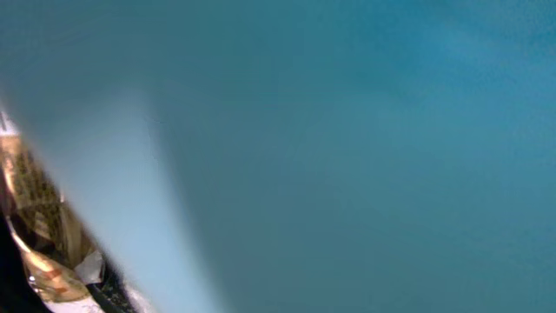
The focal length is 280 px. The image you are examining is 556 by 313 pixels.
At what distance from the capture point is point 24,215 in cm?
6.3

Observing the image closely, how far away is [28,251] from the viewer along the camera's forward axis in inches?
2.56

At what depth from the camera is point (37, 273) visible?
0.068 m

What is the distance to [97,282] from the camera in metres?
0.082

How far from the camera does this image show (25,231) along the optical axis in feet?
0.211

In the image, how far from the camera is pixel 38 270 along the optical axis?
6.7 cm

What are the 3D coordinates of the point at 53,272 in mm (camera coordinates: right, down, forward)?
(-55, 28, 68)

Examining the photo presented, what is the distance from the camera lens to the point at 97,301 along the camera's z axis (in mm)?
84

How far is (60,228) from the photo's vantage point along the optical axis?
6.8 centimetres

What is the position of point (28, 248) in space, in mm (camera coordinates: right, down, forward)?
(-58, 21, 65)

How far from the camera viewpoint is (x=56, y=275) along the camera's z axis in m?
0.070
